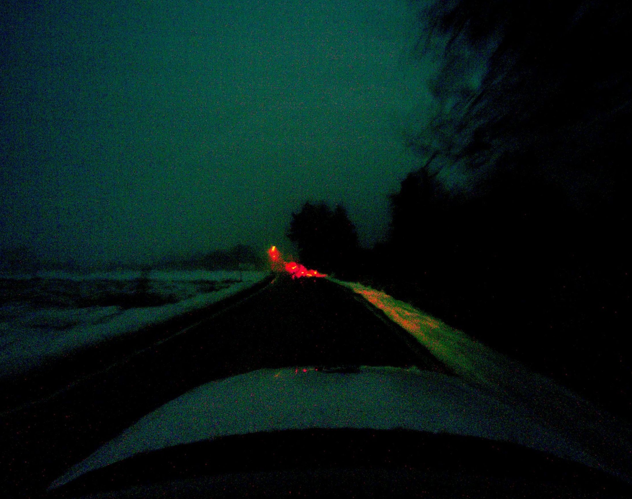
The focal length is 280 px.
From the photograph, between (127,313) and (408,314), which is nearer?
(408,314)

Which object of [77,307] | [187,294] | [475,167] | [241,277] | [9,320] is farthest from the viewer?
[241,277]

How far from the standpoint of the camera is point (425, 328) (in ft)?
19.3

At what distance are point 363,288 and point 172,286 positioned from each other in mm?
12729

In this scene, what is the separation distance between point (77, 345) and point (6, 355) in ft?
2.94

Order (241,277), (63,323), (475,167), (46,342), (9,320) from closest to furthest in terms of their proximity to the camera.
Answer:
(475,167) → (46,342) → (63,323) → (9,320) → (241,277)

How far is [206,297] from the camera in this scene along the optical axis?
13.3 m

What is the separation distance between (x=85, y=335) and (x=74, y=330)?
96 cm

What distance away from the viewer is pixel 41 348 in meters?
5.09

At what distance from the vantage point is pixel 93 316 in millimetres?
7941

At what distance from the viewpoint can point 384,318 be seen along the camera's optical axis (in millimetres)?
7198

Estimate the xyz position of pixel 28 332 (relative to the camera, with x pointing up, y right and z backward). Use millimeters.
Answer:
(-1792, -6166, -6441)

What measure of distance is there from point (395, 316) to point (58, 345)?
7076 mm

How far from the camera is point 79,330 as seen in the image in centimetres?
666

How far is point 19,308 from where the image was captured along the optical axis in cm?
952

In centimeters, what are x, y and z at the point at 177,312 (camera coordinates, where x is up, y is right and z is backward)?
(-193, -417, -883)

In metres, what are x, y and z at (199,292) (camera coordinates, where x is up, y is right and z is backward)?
(-2.22, -5.92, -14.85)

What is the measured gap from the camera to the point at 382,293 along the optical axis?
12.6m

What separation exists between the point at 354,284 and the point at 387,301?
8799 millimetres

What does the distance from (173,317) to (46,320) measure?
2826mm

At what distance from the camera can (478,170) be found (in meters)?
3.39

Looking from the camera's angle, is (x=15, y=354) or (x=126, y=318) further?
(x=126, y=318)

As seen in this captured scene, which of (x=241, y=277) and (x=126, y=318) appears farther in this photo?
(x=241, y=277)
